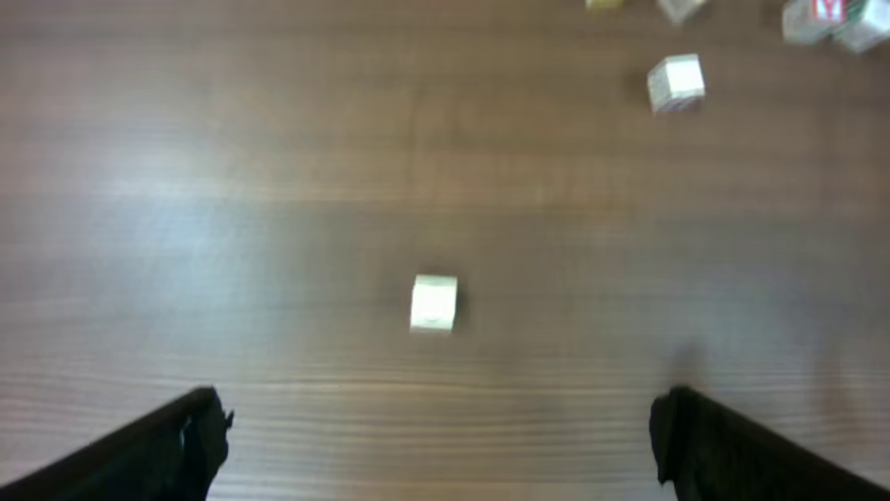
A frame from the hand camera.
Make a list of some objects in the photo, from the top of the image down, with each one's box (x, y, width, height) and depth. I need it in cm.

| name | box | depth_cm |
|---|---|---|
| white cube | [648, 54, 57, 59] | 37.1 |
| white cube | [410, 276, 48, 58] | 33.1 |

